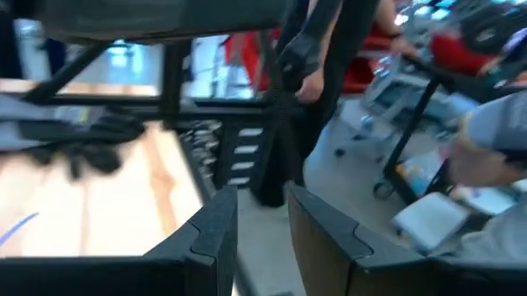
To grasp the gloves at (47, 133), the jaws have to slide left.
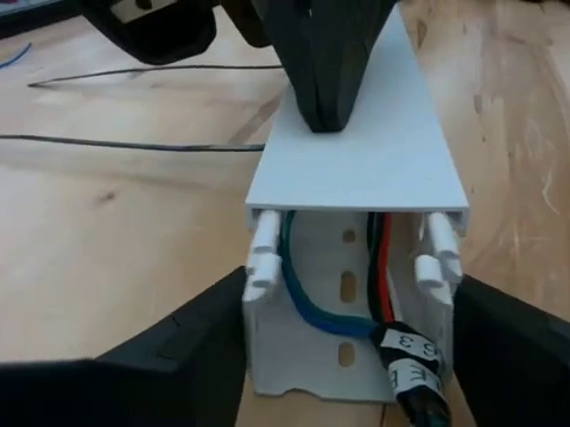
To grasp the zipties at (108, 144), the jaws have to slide left.
